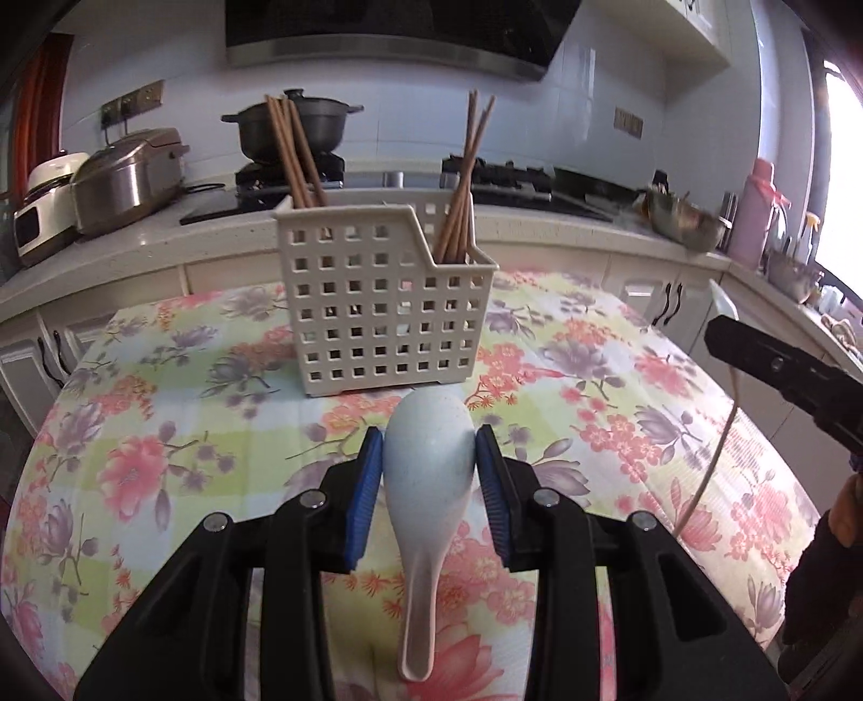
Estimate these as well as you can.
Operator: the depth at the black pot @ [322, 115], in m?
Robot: 0.469 m
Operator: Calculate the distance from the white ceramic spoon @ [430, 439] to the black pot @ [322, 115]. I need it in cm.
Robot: 61.7 cm
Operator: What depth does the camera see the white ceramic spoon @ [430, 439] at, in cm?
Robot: 11.4 cm
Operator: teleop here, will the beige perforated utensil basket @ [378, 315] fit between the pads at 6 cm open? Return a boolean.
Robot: false
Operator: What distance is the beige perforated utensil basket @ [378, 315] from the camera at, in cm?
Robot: 22.4 cm
